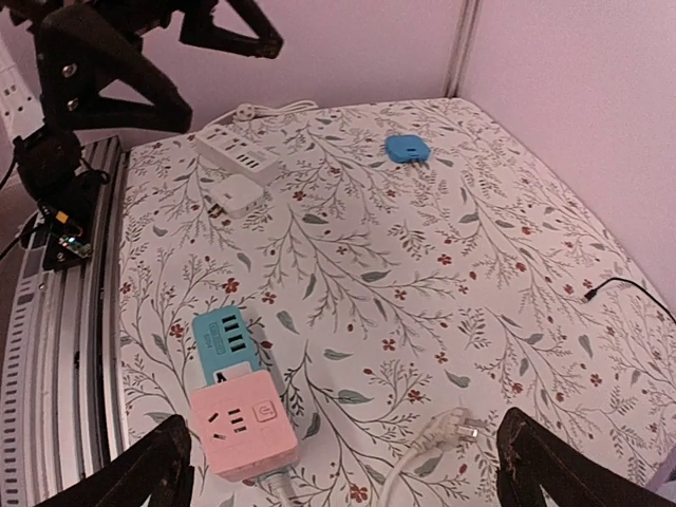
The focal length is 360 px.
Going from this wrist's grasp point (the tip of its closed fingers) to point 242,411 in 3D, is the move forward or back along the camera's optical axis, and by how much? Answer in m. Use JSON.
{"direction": "forward", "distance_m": 0.117}

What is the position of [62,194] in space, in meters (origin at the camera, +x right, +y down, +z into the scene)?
(-0.364, -0.074, 0.373)

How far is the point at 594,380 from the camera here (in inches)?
12.52

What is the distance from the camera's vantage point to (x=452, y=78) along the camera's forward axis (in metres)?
0.736

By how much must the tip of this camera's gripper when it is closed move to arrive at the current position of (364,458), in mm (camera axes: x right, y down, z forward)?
(20, 124, 178)

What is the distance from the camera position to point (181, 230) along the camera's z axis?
42.6 centimetres

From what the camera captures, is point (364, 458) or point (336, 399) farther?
point (336, 399)

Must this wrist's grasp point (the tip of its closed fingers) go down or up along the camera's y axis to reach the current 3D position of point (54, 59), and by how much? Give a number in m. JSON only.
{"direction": "up", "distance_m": 0.133}

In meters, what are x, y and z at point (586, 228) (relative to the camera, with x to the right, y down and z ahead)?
(0.393, -0.036, 0.480)

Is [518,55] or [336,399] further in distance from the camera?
[518,55]

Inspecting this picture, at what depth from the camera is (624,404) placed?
29.6cm

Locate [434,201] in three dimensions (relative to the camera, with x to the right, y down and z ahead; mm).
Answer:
(133, -70, 489)

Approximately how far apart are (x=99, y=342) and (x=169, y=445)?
324 millimetres

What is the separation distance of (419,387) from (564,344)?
0.610ft

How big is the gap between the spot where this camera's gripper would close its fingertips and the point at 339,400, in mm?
227

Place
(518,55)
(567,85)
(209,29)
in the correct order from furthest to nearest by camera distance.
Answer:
(518,55) → (567,85) → (209,29)

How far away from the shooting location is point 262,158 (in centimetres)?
48.0

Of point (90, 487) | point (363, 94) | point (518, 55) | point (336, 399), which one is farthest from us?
point (363, 94)

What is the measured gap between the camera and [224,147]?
497mm

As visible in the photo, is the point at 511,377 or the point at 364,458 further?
the point at 511,377

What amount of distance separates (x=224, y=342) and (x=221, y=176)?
0.282 m

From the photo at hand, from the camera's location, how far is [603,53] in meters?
0.393

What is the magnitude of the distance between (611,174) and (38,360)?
2.700 feet

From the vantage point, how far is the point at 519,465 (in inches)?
3.10

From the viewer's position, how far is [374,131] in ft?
1.975

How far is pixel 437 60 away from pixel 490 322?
0.606 m

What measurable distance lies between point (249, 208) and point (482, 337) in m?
0.318
